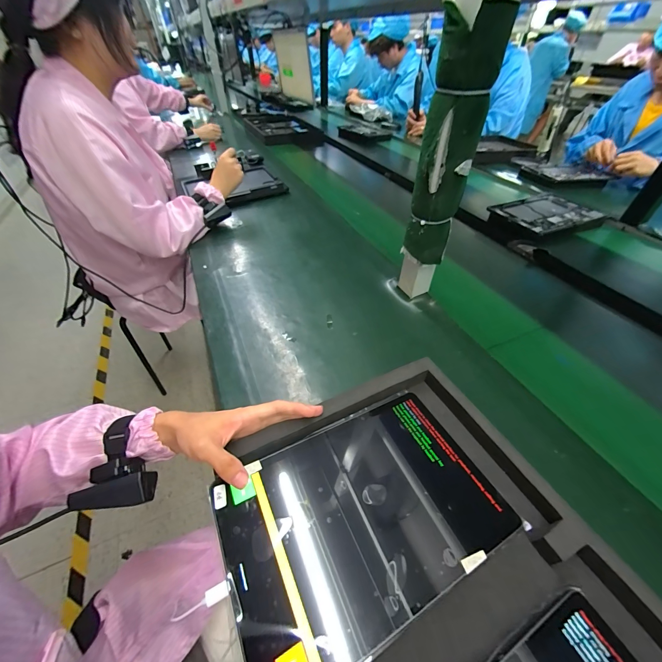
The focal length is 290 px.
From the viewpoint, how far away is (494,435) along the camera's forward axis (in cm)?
31.6

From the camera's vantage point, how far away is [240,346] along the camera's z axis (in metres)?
0.466

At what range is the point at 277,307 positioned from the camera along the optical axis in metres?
0.527

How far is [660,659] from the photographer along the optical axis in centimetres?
21.3

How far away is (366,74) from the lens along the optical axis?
2.081 metres

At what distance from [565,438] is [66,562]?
4.189ft

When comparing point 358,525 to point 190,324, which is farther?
point 190,324

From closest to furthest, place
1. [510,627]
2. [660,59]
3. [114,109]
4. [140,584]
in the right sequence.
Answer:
[510,627], [140,584], [114,109], [660,59]

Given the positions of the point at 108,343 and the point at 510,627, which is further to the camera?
the point at 108,343

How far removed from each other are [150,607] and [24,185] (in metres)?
1.963

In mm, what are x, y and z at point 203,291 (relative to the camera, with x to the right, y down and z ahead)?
(-248, -77, 562)

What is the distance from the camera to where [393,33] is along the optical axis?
163.9 cm

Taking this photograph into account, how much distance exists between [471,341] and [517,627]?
317 millimetres

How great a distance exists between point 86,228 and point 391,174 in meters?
0.916

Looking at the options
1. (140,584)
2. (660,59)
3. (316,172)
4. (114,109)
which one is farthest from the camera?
(316,172)

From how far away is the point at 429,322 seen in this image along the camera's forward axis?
1.591 feet

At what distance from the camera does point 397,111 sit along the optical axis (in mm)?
1805

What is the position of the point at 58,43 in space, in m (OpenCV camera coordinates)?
(-0.503, -0.531, 0.532)

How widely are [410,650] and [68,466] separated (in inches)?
14.16

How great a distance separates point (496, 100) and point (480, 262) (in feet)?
3.738

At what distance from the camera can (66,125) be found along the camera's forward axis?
0.513m

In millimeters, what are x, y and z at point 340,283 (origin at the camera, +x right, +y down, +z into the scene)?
(19, -94, 571)

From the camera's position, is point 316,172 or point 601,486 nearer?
point 601,486
